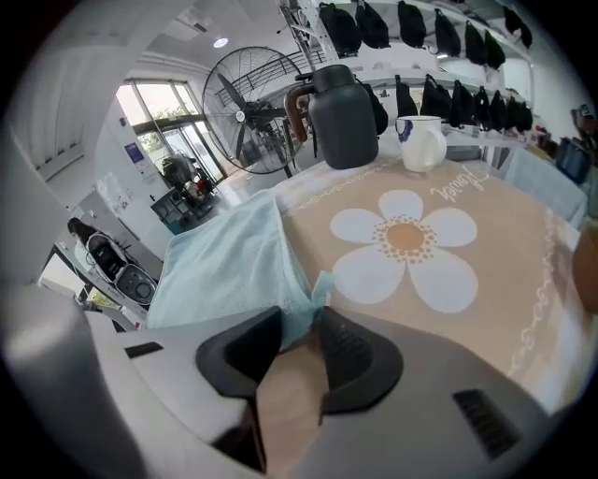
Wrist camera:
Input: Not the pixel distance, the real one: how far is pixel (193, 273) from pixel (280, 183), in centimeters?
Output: 31 centimeters
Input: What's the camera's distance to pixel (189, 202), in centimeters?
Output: Around 266 centimeters.
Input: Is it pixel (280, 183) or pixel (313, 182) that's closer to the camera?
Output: Pixel (313, 182), by the look of it.
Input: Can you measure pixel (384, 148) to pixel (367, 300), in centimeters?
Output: Looks like 42 centimeters.
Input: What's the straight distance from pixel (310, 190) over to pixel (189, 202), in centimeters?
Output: That's roughly 358 centimeters.
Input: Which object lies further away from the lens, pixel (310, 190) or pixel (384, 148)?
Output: pixel (384, 148)
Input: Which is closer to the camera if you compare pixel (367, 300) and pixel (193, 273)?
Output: It looks like pixel (367, 300) is nearer.
